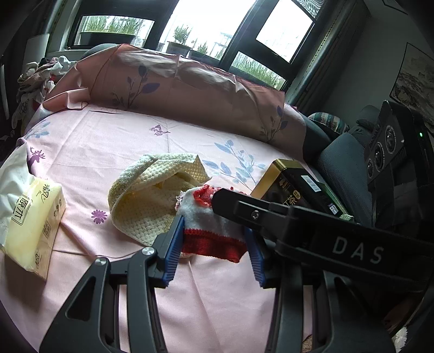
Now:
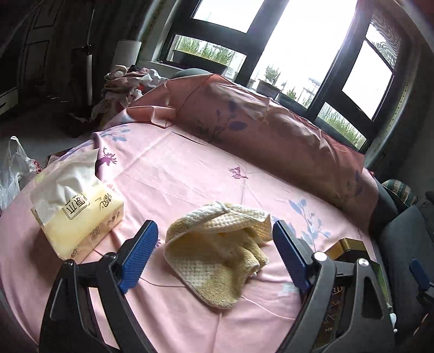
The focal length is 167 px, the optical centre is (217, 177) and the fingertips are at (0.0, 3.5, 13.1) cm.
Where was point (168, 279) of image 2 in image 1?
[127, 247]
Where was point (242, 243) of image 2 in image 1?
[181, 189]
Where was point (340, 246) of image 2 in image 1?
[275, 168]
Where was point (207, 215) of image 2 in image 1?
[138, 168]
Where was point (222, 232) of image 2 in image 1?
[158, 183]
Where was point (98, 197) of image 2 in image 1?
[37, 192]
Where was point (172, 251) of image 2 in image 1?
[119, 217]
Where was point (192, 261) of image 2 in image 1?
[141, 220]
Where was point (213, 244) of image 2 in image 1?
[154, 197]
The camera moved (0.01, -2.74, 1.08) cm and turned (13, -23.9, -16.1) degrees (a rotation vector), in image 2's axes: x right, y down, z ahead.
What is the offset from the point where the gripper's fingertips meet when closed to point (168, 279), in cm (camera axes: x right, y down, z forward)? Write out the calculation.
In image 1: (127, 247)
Lens distortion: too large to triangulate
Estimated depth ~ 18.4 cm
Right of the camera ~ -6.5 cm
Down from the camera ~ 13.4 cm
From the fingertips = (right, down, depth) - fingertips = (-6.5, 13.4, 18.4) - (0.0, 3.5, 13.1) = (-6.5, 9.9, 5.3) cm
If I closed now, would that point be between the fingertips? no
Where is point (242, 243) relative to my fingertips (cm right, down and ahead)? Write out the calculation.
In image 1: (181, 189)
Lens distortion: too large to triangulate
Estimated depth ~ 25.5 cm
Right of the camera ~ 4.2 cm
Down from the camera ~ 10.7 cm
From the fingertips = (right, down, depth) - fingertips = (4.2, 10.7, 25.5) - (0.0, 3.5, 13.1) = (4.2, 7.2, 12.4) cm
If I closed now, would that point be between the fingertips? no
